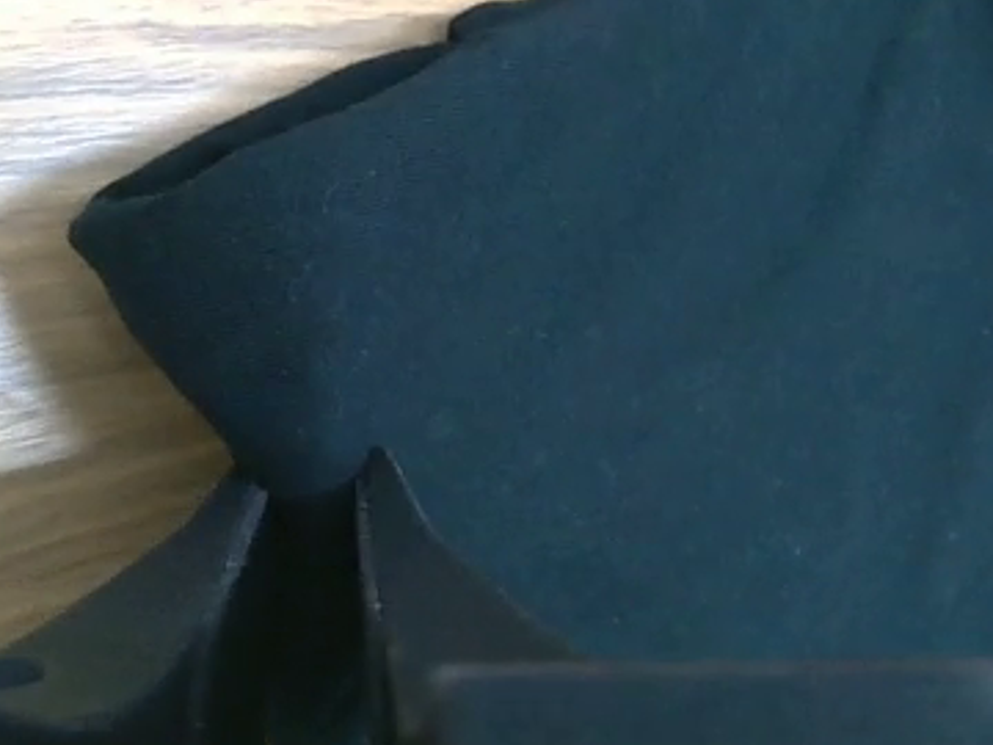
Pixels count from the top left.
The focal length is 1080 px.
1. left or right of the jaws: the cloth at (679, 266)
From what I can see, right.
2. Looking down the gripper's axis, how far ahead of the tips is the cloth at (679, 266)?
The cloth at (679, 266) is 2.4 inches ahead.
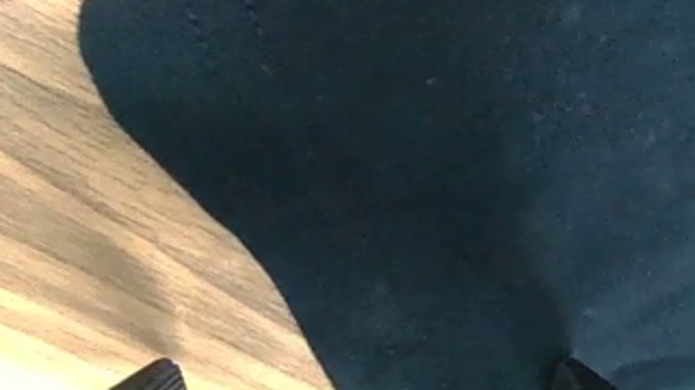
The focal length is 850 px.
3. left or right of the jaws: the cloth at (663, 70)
From what I can see, right.
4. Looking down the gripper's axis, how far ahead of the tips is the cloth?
The cloth is 0.4 inches ahead.
